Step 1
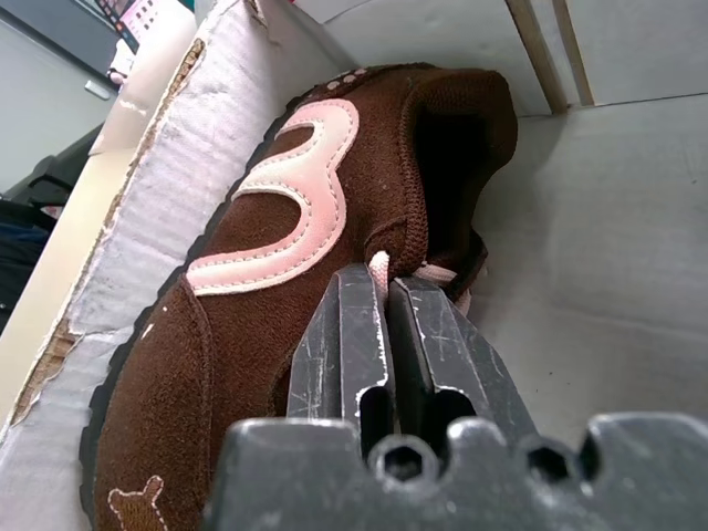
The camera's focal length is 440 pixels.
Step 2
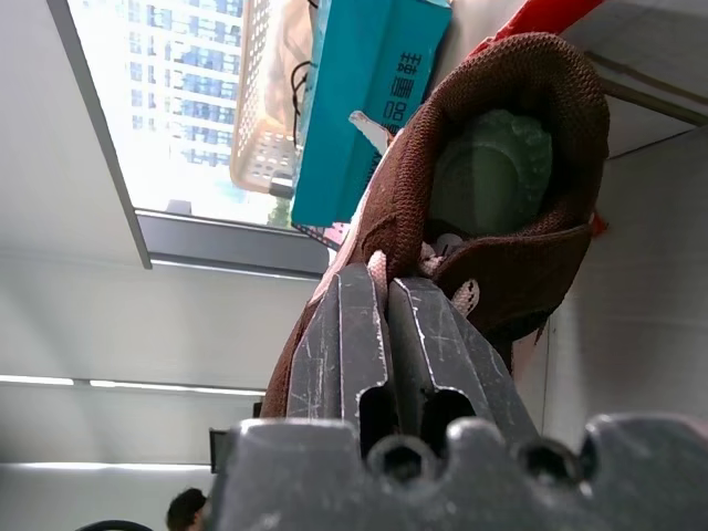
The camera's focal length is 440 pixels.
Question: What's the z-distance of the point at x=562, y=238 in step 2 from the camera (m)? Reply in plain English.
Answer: The point at x=562, y=238 in step 2 sits about 0.103m away.

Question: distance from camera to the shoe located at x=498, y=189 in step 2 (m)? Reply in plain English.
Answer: The shoe located at x=498, y=189 in step 2 sits about 0.114m away.

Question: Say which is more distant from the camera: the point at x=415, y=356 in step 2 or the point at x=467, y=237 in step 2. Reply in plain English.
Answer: The farther one is the point at x=467, y=237 in step 2.

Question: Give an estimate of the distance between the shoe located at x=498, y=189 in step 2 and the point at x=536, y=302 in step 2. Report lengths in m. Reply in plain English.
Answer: approx 0.031m

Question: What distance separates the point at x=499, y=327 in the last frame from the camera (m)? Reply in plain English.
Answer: Close to 0.109m.

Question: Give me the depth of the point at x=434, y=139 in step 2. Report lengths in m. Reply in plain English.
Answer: Its depth is about 0.105m.

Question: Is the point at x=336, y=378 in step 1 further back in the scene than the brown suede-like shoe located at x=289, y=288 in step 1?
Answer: no

